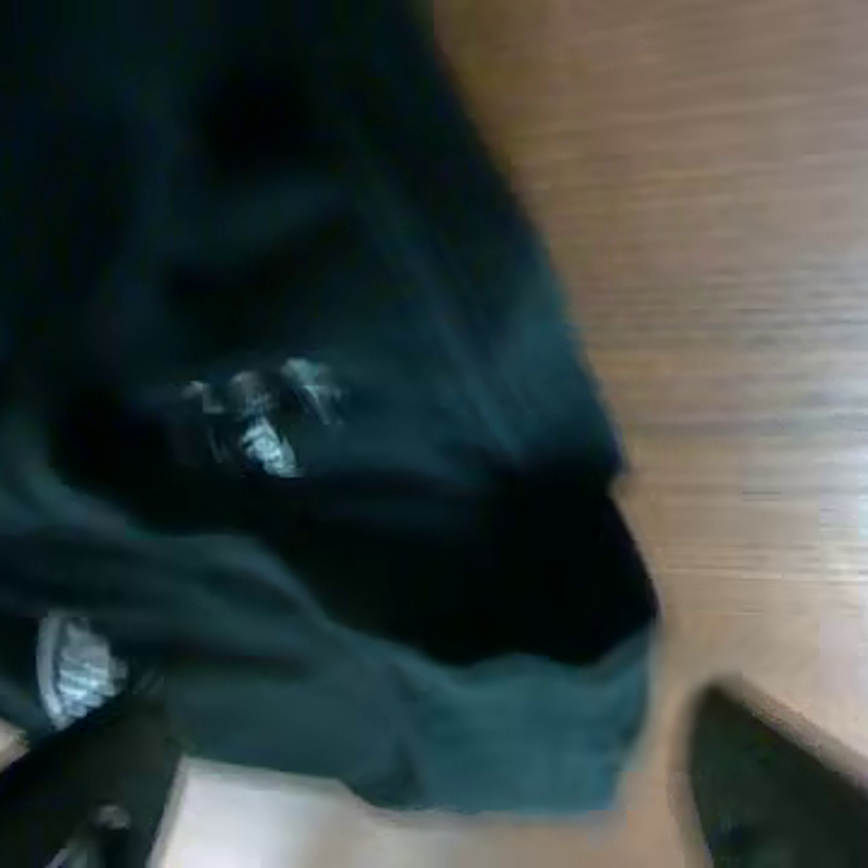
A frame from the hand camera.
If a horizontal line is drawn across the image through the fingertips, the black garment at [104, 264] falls above it.
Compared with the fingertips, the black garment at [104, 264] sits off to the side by 5.6 cm to the left.
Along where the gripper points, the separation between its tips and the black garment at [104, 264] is 6.4 cm.
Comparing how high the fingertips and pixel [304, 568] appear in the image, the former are lower.
